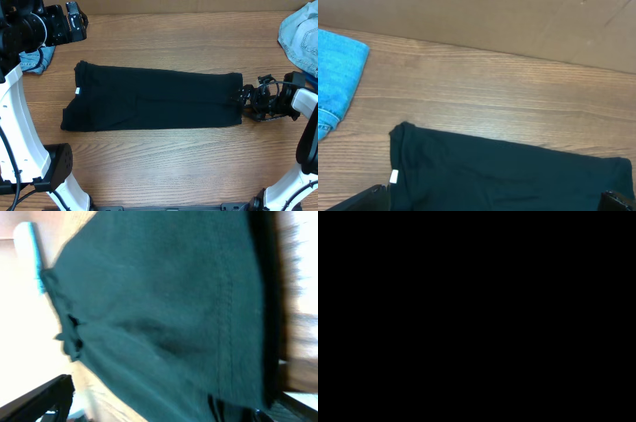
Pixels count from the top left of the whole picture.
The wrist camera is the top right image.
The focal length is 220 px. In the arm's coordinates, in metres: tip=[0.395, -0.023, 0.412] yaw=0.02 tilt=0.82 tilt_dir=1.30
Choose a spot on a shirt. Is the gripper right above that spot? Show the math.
Shirt: pixel (508, 180)
Spot straight below the gripper: (438, 193)
Offset right in the image ≈ 0.158 m
Offset up in the image ≈ 0.030 m
Image right, in the arm's axes = (cos(yaw), sin(yaw)) = (cos(0.02), sin(0.02)) = (1.000, 0.020)
Image up, in the arm's axes = (-sin(yaw), cos(yaw)) = (-0.020, 1.000)
Move = offset right × image right + offset up × image up = 0.158 × (1.000, 0.020) + 0.030 × (-0.020, 1.000) = (0.157, 0.033) m
Goal = tip + move = (0.395, -0.023) + (0.157, 0.033) = (0.552, 0.010) m
Distance to move = √(0.157² + 0.033²) = 0.160 m
Lined up (within 0.02 m)? 0.160 ≥ 0.02, so no
